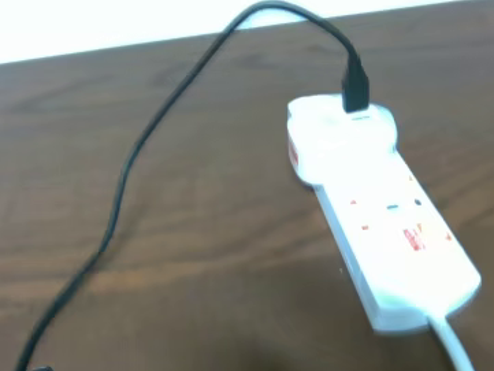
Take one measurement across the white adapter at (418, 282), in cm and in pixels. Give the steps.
True span ≈ 6.6 cm
Endpoints: (365, 309), (468, 259)
Span in pixels = √((468 - 365)² + (309 - 259)²) = 114 px
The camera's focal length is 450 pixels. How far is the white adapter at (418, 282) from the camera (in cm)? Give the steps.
Distance from the camera = focal length × true span / span in pixels = 450 × 6.6 / 114 = 26.1 cm
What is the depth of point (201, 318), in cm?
26.1
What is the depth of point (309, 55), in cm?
47.9
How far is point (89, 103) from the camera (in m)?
0.434
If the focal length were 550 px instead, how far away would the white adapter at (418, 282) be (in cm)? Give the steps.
Distance from the camera = focal length × true span / span in pixels = 550 × 6.6 / 114 = 31.8 cm
